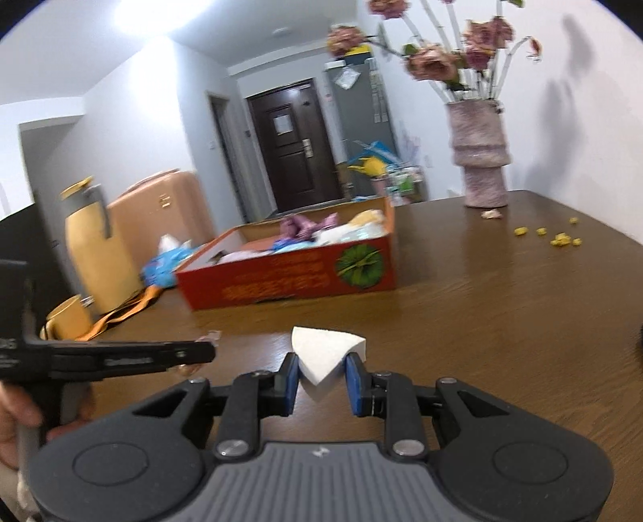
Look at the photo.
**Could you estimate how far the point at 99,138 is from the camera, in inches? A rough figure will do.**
92

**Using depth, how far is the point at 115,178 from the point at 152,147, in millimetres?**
621

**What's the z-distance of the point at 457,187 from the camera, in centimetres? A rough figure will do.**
132

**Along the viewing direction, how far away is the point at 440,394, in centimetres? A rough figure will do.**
8

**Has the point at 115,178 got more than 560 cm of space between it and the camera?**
no

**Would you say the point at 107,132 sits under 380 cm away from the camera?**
yes

